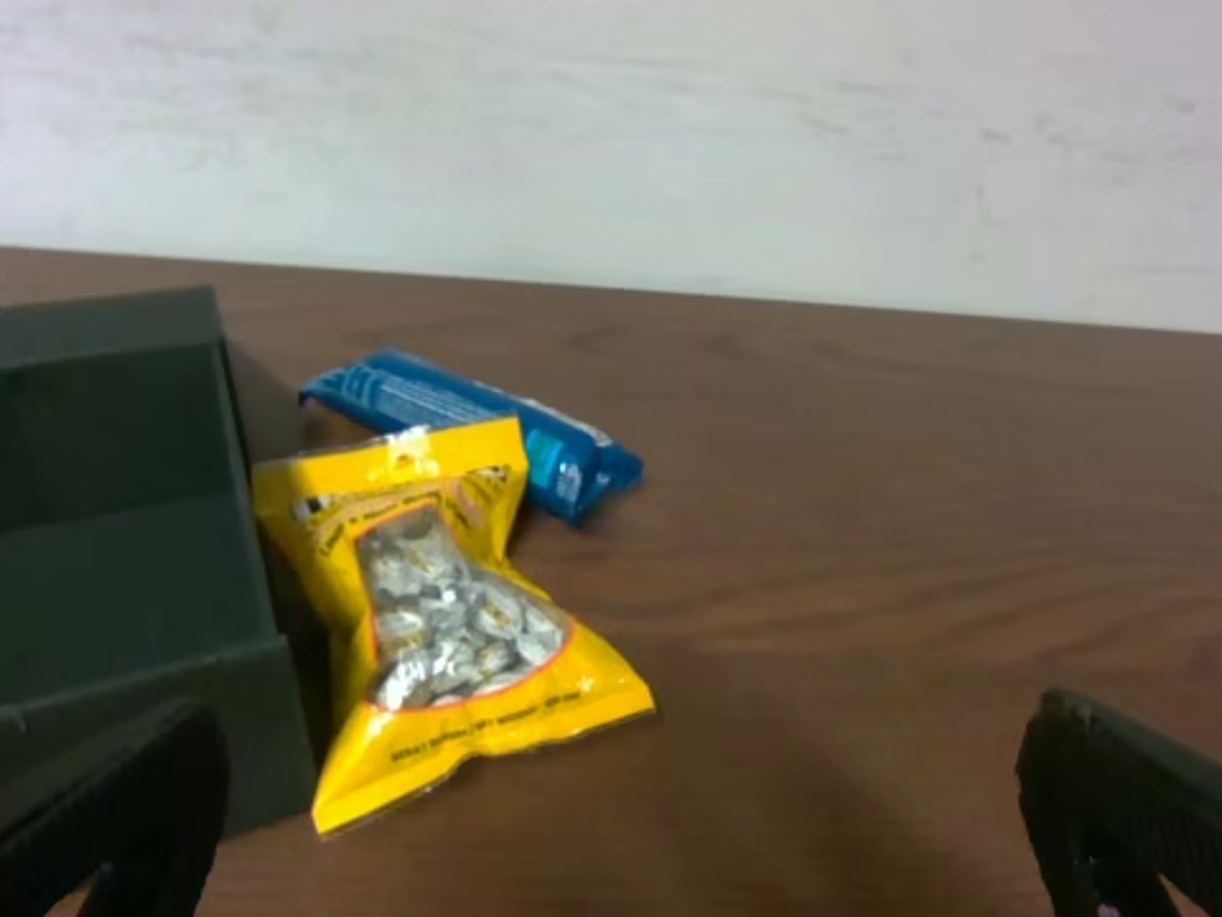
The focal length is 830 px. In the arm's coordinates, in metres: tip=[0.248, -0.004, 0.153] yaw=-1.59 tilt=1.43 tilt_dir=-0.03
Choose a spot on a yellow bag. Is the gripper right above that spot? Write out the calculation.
Yellow bag: at (474, 673)
Going straight down, the gripper lands: below the picture
Gap right in the picture ≈ -0.039 m
Gap up in the picture ≈ 0.127 m
Picture right, in the arm's axes = (cos(yaw), sin(yaw)) = (cos(-1.59), sin(-1.59)) = (-0.019, -1.000)
Picture up, in the arm's axes = (-sin(yaw), cos(yaw)) = (1.000, -0.019)
Move = gap right × picture right + gap up × picture up = -0.039 × (-0.019, -1.000) + 0.127 × (1.000, -0.019) = (0.128, 0.037) m
Goal = tip + move = (0.248, -0.004) + (0.128, 0.037) = (0.376, 0.033) m
Distance to move = √(0.128² + 0.037²) = 0.133 m
Lined up (within 0.02 m)? 0.133 ≥ 0.02, so no
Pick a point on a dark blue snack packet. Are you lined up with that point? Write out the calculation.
Dark blue snack packet: at (395, 390)
Going straight down, the gripper lands: below the picture
Gap right in the picture ≈ -0.104 m
Gap up in the picture ≈ 0.297 m
Picture right, in the arm's axes = (cos(yaw), sin(yaw)) = (cos(-1.59), sin(-1.59)) = (-0.019, -1.000)
Picture up, in the arm's axes = (-sin(yaw), cos(yaw)) = (1.000, -0.019)
Move = gap right × picture right + gap up × picture up = -0.104 × (-0.019, -1.000) + 0.297 × (1.000, -0.019) = (0.299, 0.098) m
Goal = tip + move = (0.248, -0.004) + (0.299, 0.098) = (0.547, 0.094) m
Distance to move = √(0.299² + 0.098²) = 0.315 m
Lined up (within 0.02 m)? 0.315 ≥ 0.02, so no
